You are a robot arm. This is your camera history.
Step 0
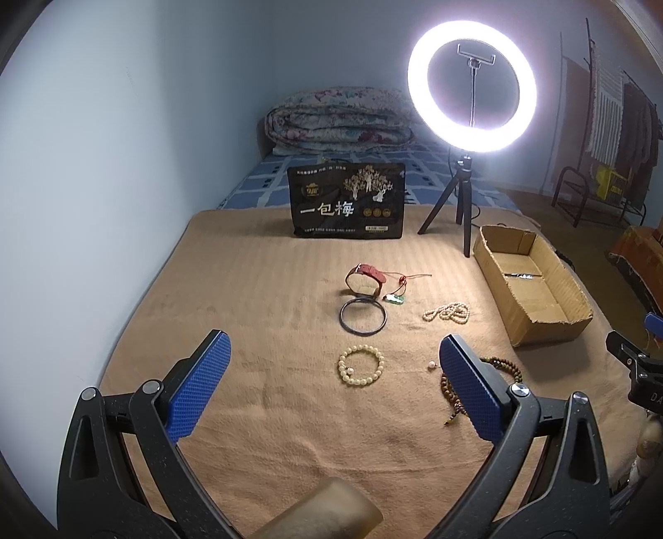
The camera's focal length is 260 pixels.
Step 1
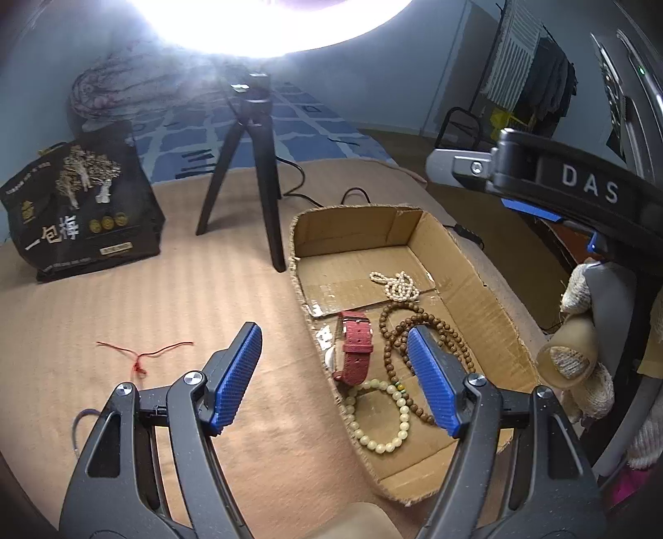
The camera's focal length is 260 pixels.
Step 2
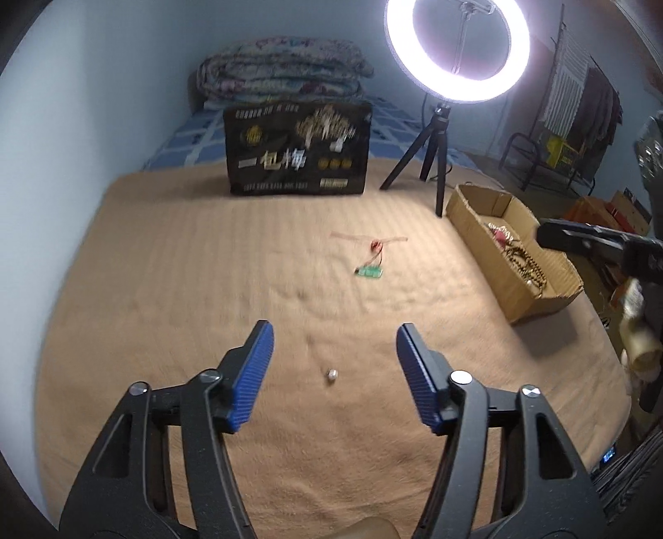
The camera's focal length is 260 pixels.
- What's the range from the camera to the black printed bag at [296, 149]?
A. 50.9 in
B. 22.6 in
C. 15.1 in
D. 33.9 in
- C.
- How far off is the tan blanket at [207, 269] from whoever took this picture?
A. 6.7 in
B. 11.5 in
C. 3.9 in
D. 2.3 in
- B.
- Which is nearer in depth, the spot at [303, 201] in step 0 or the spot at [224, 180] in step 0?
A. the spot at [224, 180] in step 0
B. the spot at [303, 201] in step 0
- B.
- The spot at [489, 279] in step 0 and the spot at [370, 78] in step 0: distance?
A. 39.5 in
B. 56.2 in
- B.
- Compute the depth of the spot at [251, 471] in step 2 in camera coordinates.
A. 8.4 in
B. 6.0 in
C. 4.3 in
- B.
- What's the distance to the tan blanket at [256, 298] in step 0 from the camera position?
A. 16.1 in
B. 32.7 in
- A.
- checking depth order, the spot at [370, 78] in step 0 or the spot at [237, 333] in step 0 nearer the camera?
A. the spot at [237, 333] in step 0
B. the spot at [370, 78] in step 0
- A.
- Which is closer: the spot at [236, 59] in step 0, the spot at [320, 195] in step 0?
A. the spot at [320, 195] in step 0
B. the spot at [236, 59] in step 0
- A.
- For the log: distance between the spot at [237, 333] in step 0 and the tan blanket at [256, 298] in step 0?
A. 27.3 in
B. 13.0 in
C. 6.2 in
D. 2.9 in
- D.
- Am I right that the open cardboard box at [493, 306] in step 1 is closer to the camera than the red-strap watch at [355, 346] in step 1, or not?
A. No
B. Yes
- A.
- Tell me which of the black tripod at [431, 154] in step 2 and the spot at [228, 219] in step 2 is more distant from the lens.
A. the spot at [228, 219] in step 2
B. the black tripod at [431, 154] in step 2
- B.
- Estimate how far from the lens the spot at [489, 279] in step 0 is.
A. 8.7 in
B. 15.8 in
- B.
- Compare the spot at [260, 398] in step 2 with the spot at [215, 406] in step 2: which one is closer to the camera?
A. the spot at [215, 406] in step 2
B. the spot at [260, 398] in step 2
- A.
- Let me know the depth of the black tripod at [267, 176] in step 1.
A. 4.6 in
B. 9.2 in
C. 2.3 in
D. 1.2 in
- B.
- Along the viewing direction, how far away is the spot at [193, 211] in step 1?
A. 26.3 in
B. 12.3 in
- B.
